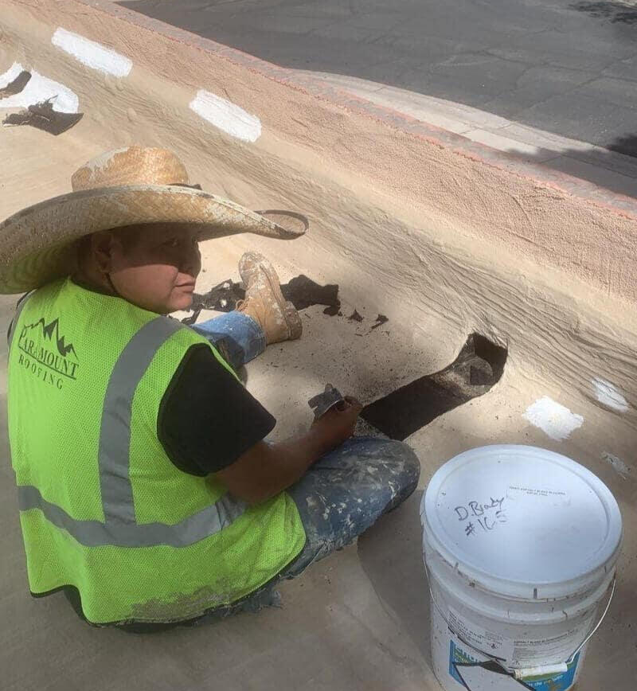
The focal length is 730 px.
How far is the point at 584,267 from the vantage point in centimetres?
255

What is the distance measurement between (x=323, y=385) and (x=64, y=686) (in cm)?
149

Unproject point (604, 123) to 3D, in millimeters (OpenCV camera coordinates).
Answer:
(2981, -2309, 7581)

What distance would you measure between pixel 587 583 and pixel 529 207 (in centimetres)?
156

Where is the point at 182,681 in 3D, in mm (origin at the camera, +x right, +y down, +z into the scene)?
(-378, 935, 2050)

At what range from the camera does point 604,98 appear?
8238 millimetres

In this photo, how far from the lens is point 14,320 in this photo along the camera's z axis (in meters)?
2.10

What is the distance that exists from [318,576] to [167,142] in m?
3.00

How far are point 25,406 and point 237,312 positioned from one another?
4.82 ft

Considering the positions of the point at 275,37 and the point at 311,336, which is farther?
the point at 275,37

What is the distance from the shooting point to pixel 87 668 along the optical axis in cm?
210

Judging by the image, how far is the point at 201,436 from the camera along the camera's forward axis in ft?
5.36

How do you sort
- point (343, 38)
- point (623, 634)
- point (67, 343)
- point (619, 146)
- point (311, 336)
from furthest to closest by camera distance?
point (343, 38) → point (619, 146) → point (311, 336) → point (623, 634) → point (67, 343)

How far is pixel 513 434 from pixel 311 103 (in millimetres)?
1780

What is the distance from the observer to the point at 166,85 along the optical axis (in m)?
4.27

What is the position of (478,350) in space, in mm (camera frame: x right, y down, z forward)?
(678, 22, 3084)

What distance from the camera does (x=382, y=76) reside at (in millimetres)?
9277

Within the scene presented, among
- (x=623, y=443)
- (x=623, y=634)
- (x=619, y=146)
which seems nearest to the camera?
(x=623, y=634)

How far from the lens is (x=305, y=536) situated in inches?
81.3

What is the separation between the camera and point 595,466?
2.54 metres

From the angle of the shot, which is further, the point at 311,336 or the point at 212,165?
the point at 212,165

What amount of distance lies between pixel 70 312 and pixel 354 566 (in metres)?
1.20

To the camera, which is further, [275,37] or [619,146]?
[275,37]
